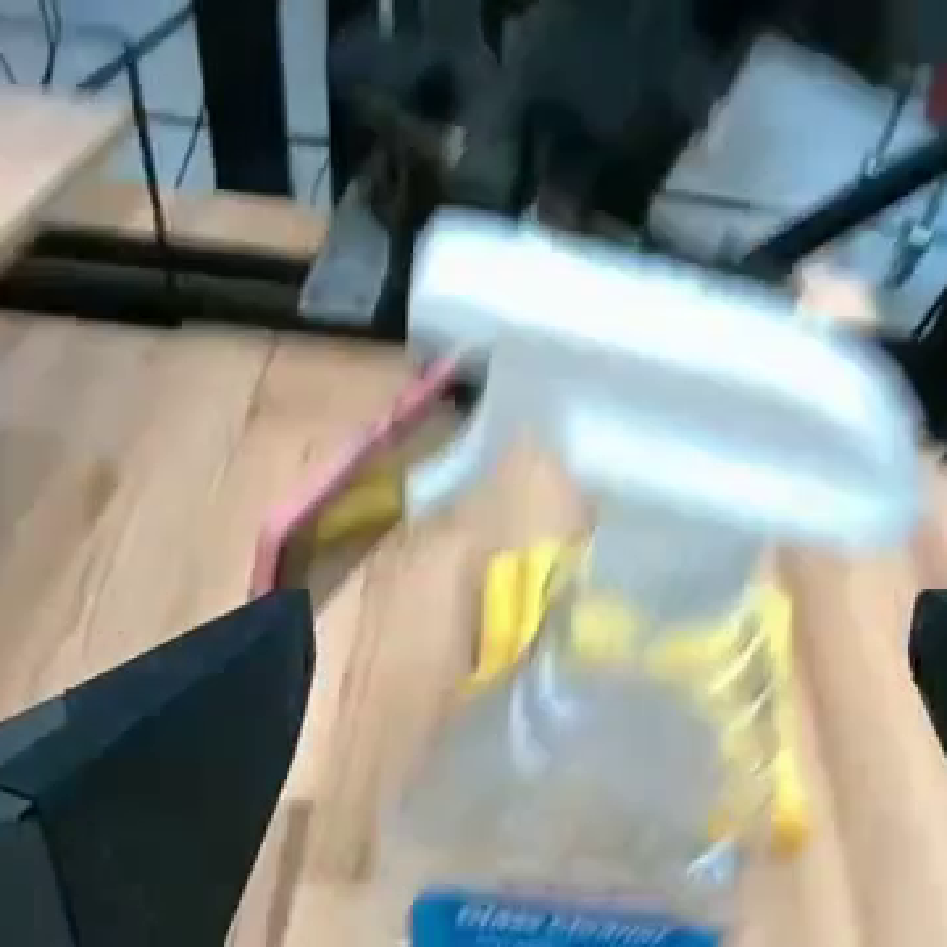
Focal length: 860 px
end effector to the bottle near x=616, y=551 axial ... 5.7 centimeters
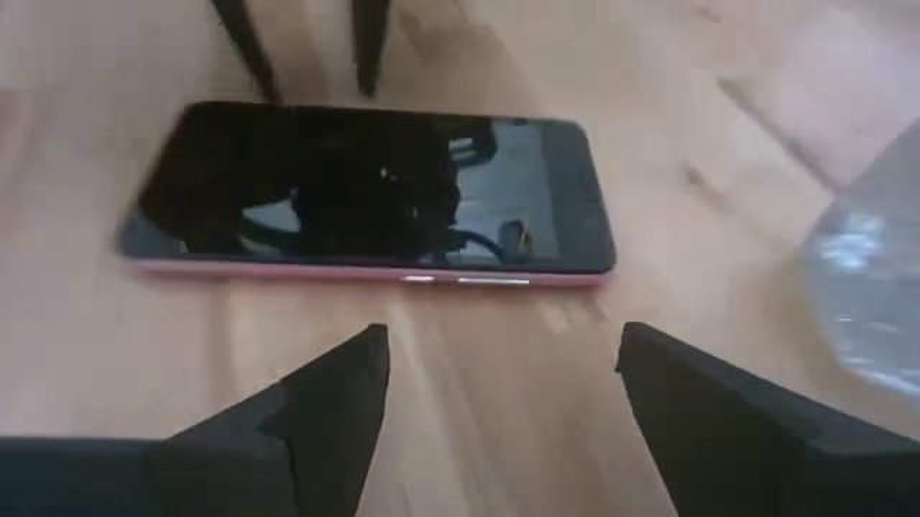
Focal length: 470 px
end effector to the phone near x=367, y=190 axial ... 5.3 centimeters
